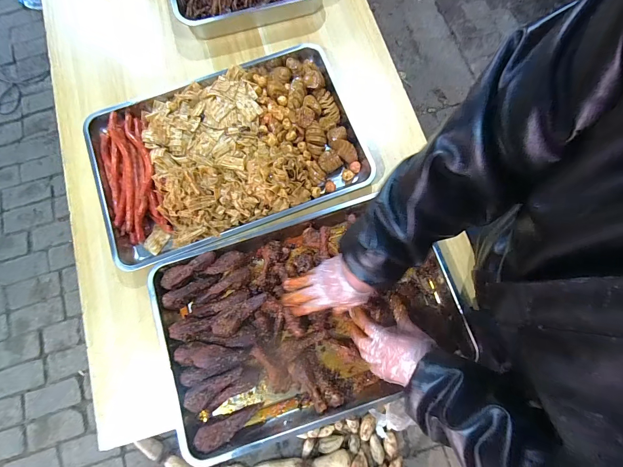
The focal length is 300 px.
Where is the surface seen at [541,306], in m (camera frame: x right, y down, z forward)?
(0.200, 0.063, 0.260)

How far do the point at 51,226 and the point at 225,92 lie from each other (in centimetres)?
136.0

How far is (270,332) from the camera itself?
0.61 meters

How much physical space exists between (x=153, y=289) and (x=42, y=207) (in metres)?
1.39

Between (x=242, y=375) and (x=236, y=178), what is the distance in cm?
40.0

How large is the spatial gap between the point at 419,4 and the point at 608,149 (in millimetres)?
1979

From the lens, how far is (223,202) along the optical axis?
648mm

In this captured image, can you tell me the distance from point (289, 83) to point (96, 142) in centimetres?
47.4

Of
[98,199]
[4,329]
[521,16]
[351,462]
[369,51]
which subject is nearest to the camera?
[98,199]

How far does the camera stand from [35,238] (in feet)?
4.80

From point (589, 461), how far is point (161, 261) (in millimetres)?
667

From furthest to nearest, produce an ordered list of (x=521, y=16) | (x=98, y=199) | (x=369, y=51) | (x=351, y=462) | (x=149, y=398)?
(x=521, y=16) → (x=351, y=462) → (x=369, y=51) → (x=98, y=199) → (x=149, y=398)

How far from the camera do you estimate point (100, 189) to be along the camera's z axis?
0.68 meters

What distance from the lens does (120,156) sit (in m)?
0.66

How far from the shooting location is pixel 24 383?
4.321 feet

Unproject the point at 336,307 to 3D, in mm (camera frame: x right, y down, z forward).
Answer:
(46, 137, 558)

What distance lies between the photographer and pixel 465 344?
604 mm

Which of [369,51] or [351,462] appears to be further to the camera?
[351,462]

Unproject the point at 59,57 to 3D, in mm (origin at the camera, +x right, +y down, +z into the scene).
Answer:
(-675, -471, 804)

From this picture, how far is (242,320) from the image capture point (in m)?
0.59

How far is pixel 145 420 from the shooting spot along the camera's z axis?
0.59 meters

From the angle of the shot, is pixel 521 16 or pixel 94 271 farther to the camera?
pixel 521 16

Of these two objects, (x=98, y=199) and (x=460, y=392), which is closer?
(x=460, y=392)
